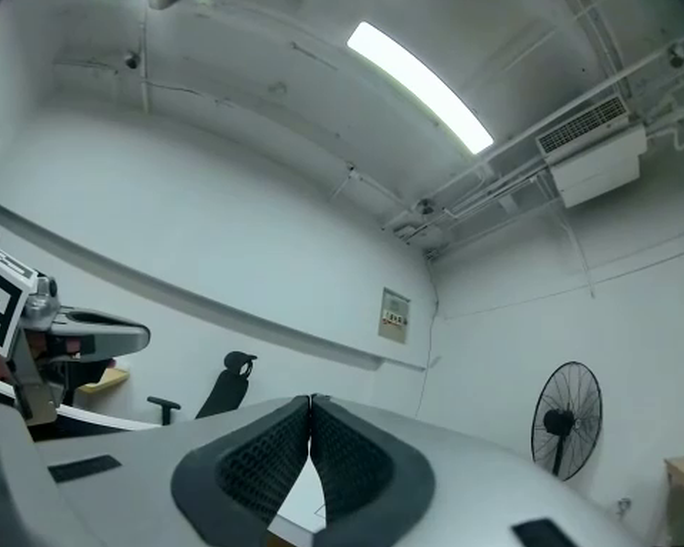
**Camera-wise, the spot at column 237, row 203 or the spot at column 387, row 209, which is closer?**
Between the spot at column 237, row 203 and the spot at column 387, row 209, the one that comes first in depth is the spot at column 237, row 203.

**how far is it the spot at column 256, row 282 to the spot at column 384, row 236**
The spot at column 256, row 282 and the spot at column 384, row 236 sit about 1.73 m from each other.

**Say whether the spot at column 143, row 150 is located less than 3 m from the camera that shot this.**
Yes

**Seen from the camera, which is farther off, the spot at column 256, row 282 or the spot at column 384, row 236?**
Out of the spot at column 256, row 282 and the spot at column 384, row 236, the one further from the camera is the spot at column 384, row 236.

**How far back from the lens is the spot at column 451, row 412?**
In camera coordinates, the spot at column 451, row 412 has a depth of 2.05 m.

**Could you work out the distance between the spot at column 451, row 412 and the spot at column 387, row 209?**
The spot at column 387, row 209 lies at a distance from the spot at column 451, row 412 of about 2.49 m.

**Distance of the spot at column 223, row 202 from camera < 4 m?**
Yes

